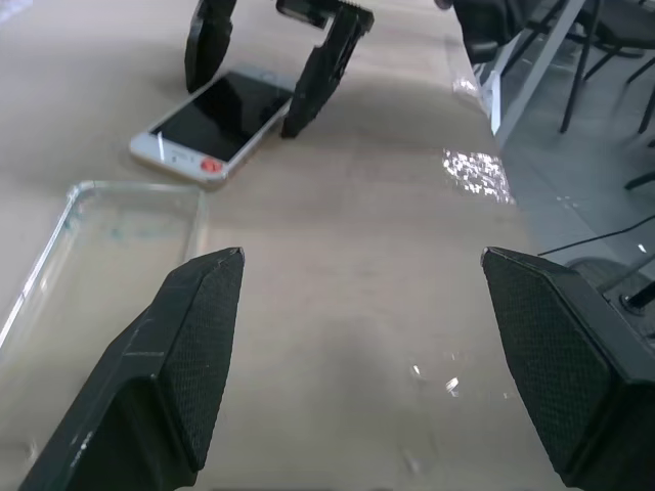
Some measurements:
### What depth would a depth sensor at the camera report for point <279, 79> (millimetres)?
258

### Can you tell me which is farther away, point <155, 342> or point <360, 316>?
point <360, 316>

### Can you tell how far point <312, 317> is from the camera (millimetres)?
152

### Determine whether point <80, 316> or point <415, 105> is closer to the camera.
point <80, 316>

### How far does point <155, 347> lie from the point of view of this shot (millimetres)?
61

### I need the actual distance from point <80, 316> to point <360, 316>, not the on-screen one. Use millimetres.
102

